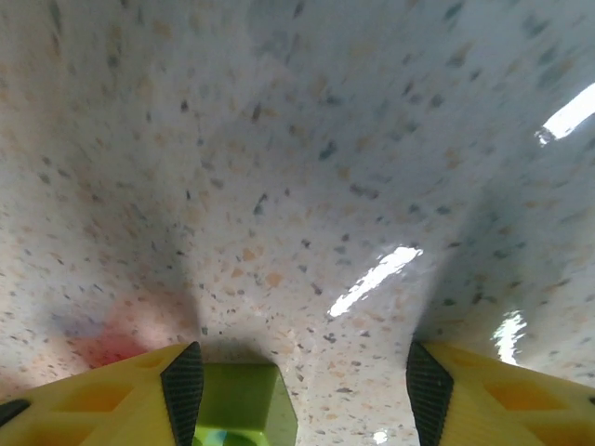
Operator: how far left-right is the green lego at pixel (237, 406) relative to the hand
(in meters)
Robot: left 0.017 meters
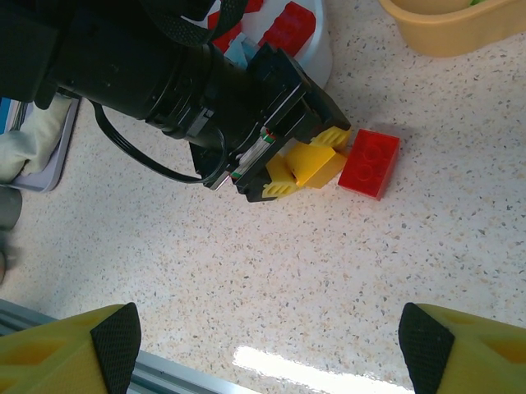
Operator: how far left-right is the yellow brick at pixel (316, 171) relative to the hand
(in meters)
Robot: right 0.039 meters
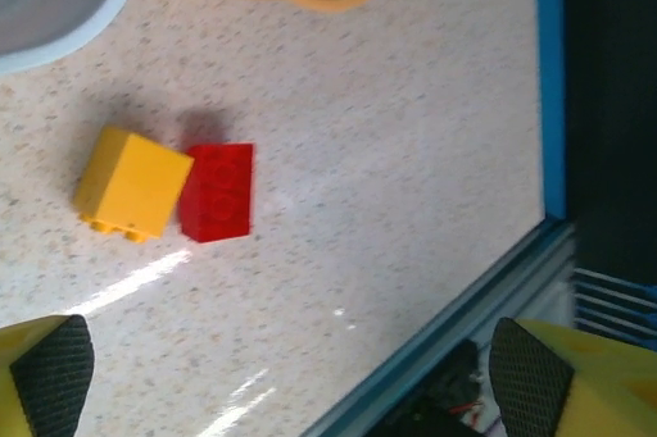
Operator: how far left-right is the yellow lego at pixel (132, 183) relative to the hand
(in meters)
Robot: left 0.065 meters
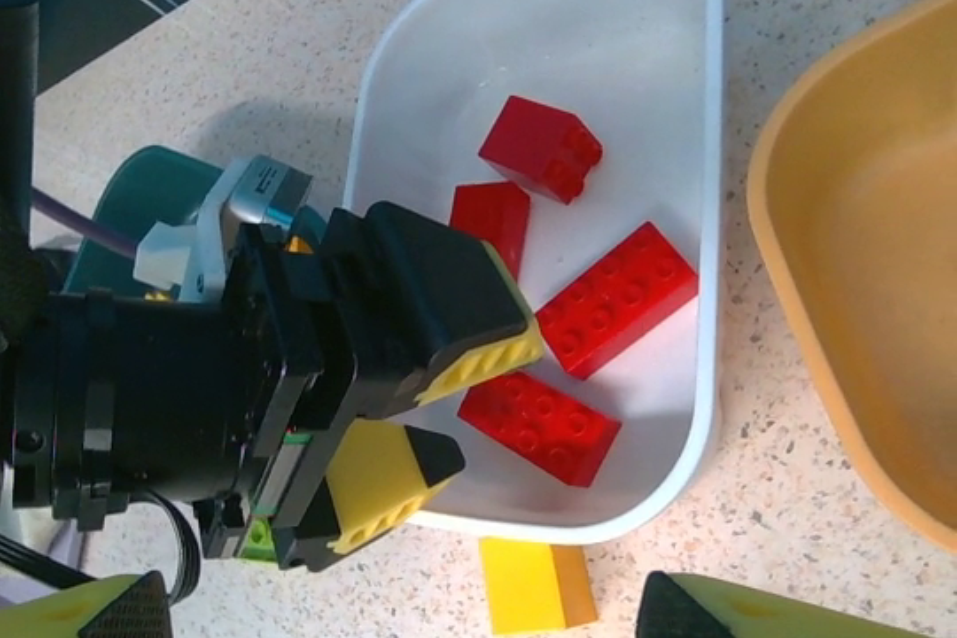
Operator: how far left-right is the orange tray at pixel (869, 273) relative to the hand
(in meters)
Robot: right 0.168 meters
